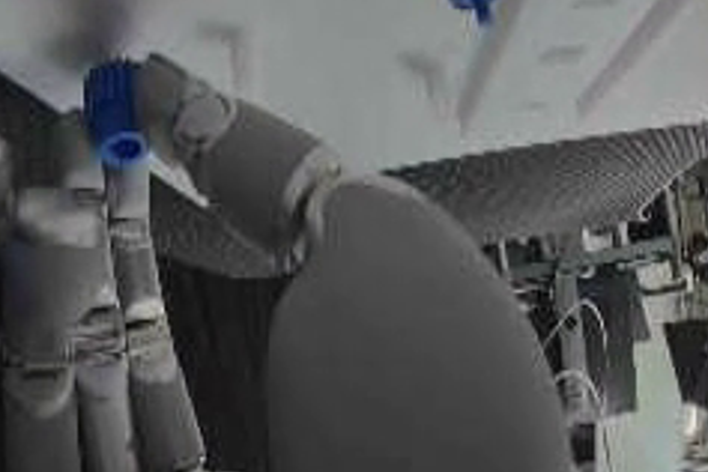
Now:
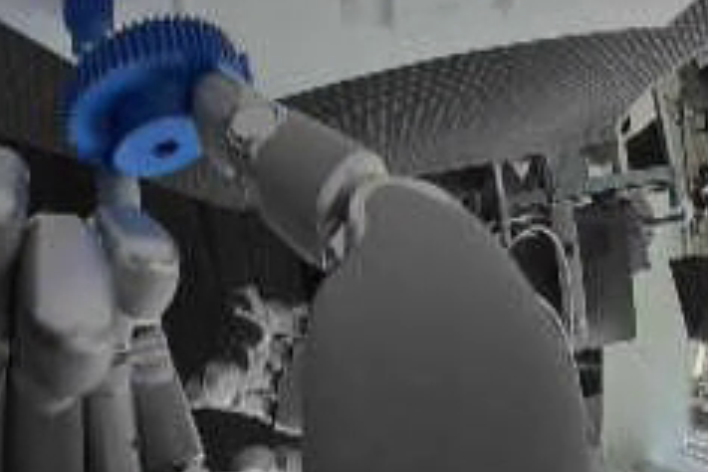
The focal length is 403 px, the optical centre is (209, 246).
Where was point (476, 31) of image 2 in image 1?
[546, 127]
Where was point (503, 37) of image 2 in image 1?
[569, 133]
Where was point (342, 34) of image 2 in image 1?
[409, 124]
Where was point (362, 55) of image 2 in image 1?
[423, 146]
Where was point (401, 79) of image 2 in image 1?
[451, 169]
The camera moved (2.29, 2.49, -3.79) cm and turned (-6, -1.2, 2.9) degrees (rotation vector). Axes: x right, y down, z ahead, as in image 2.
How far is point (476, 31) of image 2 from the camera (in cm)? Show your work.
Same point in image 1: (546, 127)
Lens distortion: too large to triangulate
Estimated depth ≈ 19.7 cm
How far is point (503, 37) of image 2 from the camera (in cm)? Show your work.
Same point in image 1: (569, 133)
Lens distortion: too large to triangulate
Estimated depth ≈ 20.0 cm
